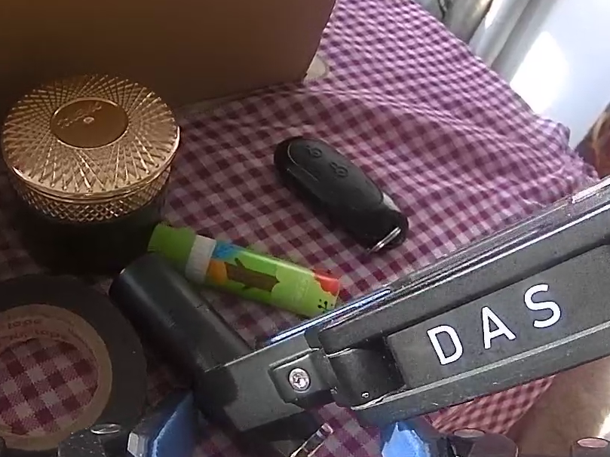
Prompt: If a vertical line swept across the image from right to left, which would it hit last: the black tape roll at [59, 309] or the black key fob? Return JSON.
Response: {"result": "the black tape roll"}

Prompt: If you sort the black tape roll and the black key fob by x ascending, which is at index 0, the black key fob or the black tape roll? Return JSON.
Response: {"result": "the black tape roll"}

